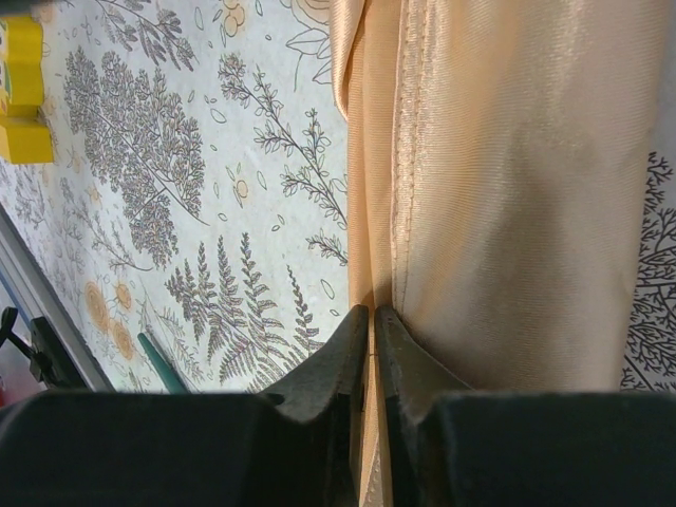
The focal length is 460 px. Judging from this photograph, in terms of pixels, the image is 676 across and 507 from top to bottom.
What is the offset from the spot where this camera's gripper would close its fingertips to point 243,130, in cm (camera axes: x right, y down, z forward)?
(-4.9, -6.9, 3.8)

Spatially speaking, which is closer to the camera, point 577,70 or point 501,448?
point 501,448

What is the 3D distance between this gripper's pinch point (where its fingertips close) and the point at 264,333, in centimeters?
7.6

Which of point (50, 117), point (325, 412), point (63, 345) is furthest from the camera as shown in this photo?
point (63, 345)

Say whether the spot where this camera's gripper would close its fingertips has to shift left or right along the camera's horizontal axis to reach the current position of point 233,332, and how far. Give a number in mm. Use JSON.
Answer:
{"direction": "left", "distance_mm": 61}

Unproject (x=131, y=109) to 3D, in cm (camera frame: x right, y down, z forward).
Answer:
(-10.7, -7.5, 24.7)

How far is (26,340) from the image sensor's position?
1.577ft

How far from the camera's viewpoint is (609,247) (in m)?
0.095

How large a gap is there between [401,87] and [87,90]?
0.761 ft

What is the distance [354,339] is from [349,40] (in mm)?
84

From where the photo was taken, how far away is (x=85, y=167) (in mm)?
305

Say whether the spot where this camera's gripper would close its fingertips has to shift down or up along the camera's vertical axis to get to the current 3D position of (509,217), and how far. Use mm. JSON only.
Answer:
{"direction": "up", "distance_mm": 28}

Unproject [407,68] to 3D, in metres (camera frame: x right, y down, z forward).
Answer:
(0.018, -0.048, 0.117)

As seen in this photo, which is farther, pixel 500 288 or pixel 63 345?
pixel 63 345

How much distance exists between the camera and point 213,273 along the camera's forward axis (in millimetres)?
226

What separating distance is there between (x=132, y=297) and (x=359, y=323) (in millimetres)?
222

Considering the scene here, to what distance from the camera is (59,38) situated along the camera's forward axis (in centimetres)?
28.9

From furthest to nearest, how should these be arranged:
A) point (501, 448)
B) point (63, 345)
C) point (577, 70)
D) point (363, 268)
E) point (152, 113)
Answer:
point (63, 345)
point (152, 113)
point (363, 268)
point (577, 70)
point (501, 448)

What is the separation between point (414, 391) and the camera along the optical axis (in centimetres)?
7.8

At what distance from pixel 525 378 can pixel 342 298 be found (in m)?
0.079

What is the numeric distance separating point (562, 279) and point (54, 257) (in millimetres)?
410

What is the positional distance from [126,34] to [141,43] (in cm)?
1.5

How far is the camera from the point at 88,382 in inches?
15.93

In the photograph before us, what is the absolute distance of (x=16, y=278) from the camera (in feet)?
1.565

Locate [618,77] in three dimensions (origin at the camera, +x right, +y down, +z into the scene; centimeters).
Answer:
(5.7, -3.6, 8.8)

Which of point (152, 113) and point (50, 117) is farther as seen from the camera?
point (50, 117)

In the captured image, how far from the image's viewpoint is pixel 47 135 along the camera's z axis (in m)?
0.335
